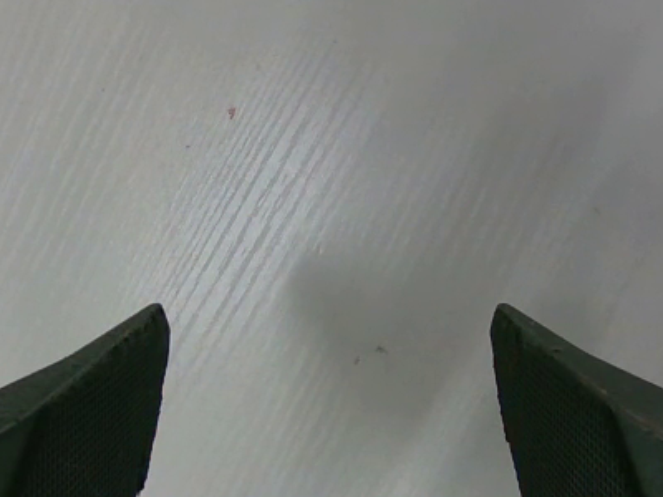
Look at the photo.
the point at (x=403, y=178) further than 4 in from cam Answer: yes
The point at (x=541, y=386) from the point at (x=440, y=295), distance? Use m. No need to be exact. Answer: The distance of the point at (x=541, y=386) from the point at (x=440, y=295) is about 0.07 m.
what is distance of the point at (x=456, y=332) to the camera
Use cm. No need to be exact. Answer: The camera sees the point at (x=456, y=332) at a depth of 18 cm.
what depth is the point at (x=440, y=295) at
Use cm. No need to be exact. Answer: From the viewpoint of this photo, the point at (x=440, y=295) is 18 cm away.
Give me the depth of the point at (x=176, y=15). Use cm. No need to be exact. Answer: From the lens, the point at (x=176, y=15) is about 19 cm away.
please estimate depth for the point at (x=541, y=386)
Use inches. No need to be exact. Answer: From where the picture was taken, the point at (x=541, y=386) is about 4 in away.
